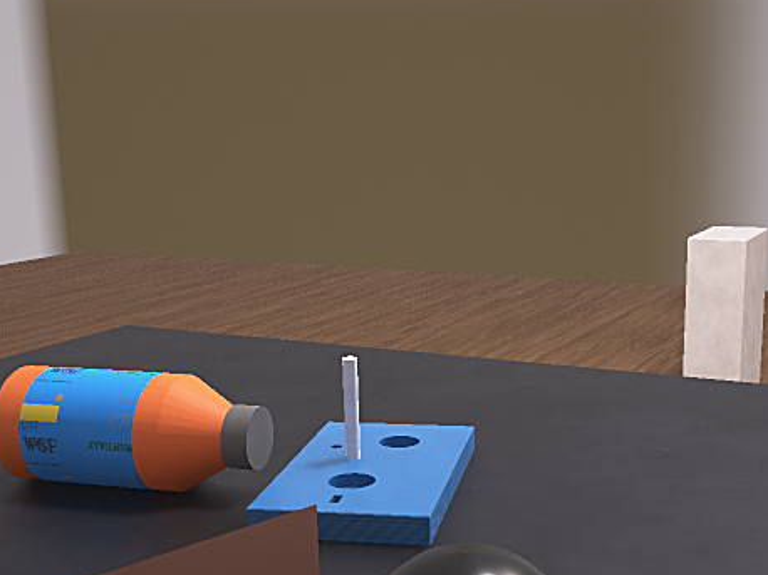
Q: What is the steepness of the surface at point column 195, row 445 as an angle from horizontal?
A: 88 degrees
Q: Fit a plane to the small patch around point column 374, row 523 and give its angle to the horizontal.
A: 89 degrees
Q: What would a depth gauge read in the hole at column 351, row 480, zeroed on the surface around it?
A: 0.7 centimeters
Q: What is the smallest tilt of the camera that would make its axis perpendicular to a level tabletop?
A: 81 degrees
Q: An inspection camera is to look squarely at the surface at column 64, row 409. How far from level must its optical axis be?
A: 33 degrees
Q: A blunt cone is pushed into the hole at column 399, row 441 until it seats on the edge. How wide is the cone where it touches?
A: 2.0 centimeters
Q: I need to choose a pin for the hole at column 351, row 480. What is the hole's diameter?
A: 2.2 centimeters
